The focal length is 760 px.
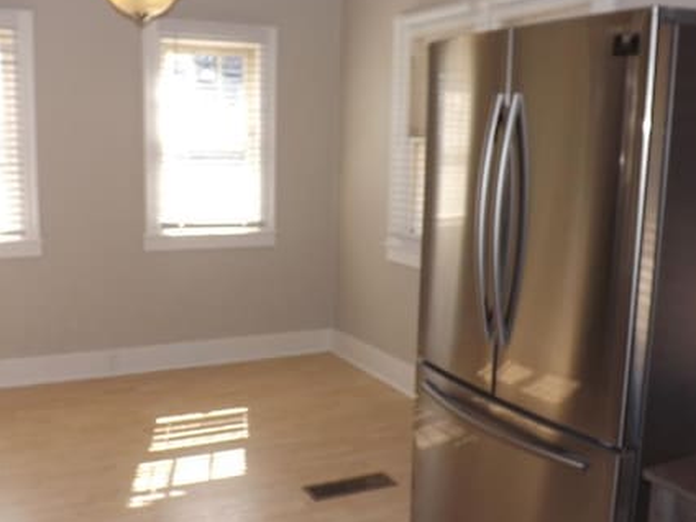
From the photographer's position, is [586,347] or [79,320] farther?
[79,320]

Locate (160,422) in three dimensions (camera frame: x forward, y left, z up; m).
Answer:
(3.99, 1.00, -0.86)

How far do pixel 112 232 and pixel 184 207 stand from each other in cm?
48

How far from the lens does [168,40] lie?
465cm

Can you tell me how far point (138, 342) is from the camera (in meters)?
4.86

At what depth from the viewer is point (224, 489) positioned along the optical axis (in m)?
3.24

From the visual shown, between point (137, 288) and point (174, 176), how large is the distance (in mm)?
753

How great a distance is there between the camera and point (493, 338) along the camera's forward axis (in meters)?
2.34

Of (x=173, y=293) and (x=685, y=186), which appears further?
(x=173, y=293)

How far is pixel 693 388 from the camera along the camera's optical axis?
208 cm

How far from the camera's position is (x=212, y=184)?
16.2 ft

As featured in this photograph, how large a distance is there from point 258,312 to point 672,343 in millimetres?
3514

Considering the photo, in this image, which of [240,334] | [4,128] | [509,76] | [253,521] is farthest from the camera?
[240,334]

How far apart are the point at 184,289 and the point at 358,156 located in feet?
4.72

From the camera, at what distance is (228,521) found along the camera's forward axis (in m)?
2.98

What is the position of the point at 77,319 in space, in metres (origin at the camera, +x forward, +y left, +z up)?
(4.67, 1.69, -0.36)

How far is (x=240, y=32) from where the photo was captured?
483 centimetres

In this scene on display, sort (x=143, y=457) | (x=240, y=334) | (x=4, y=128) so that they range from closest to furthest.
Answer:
(x=143, y=457) → (x=4, y=128) → (x=240, y=334)

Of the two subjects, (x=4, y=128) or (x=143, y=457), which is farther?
(x=4, y=128)

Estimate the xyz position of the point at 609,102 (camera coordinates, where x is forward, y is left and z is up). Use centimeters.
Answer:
(199, -66, 40)

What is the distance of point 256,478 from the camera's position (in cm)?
336

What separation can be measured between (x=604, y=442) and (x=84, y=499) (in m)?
2.14

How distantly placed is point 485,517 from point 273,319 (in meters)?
3.02
